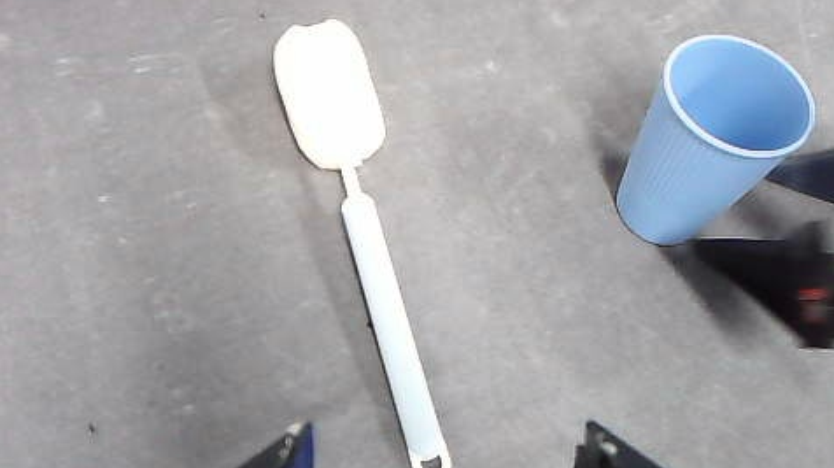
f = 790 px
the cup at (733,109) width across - 0.073 m.
